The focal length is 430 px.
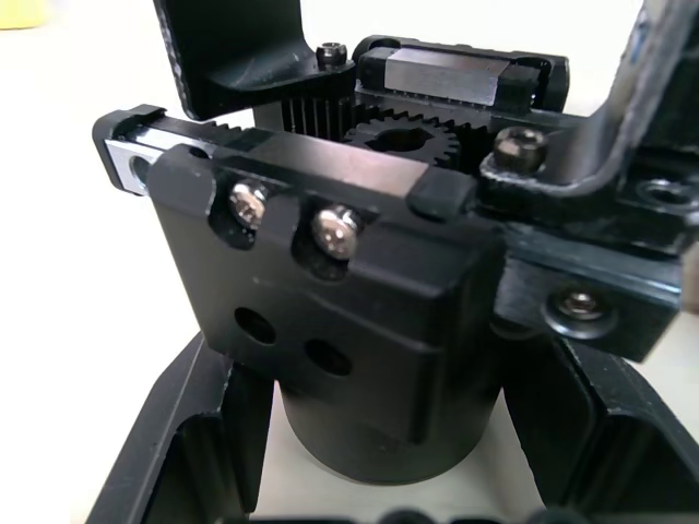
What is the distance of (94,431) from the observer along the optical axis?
9.4 cm

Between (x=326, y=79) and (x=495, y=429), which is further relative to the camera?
(x=495, y=429)

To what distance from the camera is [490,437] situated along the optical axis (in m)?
0.090

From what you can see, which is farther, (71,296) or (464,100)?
(71,296)

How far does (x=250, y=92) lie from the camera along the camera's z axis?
0.064 meters

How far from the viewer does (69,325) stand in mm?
117

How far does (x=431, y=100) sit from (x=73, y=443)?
0.330 ft

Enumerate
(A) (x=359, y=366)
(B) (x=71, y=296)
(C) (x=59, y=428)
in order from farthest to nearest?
1. (B) (x=71, y=296)
2. (C) (x=59, y=428)
3. (A) (x=359, y=366)

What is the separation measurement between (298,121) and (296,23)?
0.017m

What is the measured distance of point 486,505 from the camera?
82 millimetres

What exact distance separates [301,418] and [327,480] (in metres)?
0.017

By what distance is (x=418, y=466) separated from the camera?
78mm

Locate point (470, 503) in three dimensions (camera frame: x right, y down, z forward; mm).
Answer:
(24, 47, 83)

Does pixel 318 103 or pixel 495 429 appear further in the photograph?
pixel 495 429

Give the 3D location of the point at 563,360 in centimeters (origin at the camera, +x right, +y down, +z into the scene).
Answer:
(3.3, 1.5, 6.5)

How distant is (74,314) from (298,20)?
0.329 feet

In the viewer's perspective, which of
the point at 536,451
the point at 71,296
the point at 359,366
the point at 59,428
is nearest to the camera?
the point at 359,366

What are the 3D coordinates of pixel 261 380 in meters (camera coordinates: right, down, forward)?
(-0.015, 0.020, 0.074)

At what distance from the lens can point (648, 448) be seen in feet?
0.187

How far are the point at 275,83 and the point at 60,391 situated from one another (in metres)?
0.090

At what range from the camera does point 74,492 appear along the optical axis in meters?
0.085

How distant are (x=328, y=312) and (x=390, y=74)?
0.042 metres

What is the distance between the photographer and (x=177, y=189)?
0.053 m
